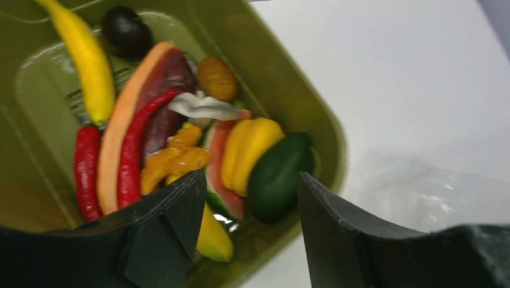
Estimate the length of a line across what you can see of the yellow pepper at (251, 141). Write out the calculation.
Physical size ≈ 9.3 cm
Edge pixels: (224, 186), (267, 118)
Apparent size = √((267 − 224)² + (186 − 118)²) = 80 px
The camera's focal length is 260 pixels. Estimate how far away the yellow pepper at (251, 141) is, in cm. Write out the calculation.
Distance = focal length × physical size ÷ apparent size = 260 × 9.3 ÷ 80 = 30.2 cm
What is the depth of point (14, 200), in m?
0.216
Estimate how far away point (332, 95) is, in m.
0.443
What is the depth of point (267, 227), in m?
0.258
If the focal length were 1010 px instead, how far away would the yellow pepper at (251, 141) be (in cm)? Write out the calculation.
Distance = focal length × physical size ÷ apparent size = 1010 × 9.3 ÷ 80 = 117.4 cm
